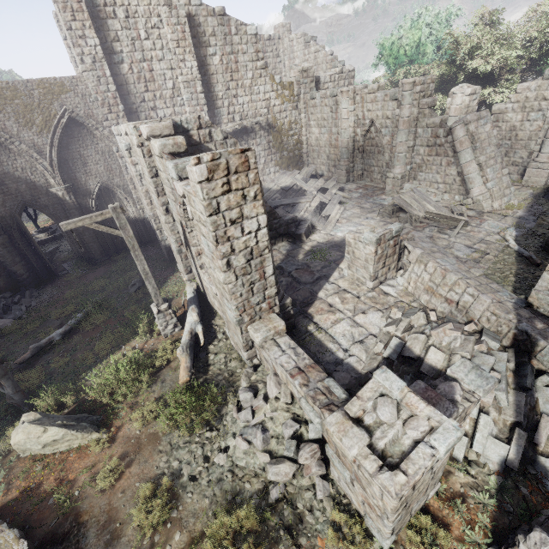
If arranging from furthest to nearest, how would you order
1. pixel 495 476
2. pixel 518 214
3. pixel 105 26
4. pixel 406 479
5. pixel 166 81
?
pixel 166 81
pixel 105 26
pixel 518 214
pixel 495 476
pixel 406 479

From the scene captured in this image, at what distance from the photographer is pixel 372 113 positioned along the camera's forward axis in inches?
688

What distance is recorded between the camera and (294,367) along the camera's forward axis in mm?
6297

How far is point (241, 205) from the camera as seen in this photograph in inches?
229

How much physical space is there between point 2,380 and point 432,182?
66.9ft

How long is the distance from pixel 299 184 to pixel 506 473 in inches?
625

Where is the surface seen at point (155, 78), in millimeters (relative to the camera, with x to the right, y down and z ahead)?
(-7148, -11793, 16516)

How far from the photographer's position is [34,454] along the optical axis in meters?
6.86

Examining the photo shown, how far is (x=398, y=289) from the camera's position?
962cm

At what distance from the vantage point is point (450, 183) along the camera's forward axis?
15.2 m

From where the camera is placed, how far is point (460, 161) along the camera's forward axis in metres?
14.0

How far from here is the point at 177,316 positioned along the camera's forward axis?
11.0 m

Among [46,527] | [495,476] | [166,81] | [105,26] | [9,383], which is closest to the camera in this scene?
[495,476]

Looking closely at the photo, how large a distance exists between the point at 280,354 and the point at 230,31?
2089cm

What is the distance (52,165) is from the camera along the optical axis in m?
15.1

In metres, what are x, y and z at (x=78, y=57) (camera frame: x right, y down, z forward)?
(-10.16, -11.27, 14.23)

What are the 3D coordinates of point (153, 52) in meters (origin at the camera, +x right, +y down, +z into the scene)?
(-7.03, -12.93, 16.00)

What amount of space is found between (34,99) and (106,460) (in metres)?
17.2

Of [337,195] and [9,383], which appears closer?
[9,383]

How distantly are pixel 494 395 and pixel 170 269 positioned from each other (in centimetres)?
1426

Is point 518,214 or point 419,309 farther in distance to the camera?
point 518,214

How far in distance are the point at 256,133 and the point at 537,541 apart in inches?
913

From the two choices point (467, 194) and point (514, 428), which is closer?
point (514, 428)
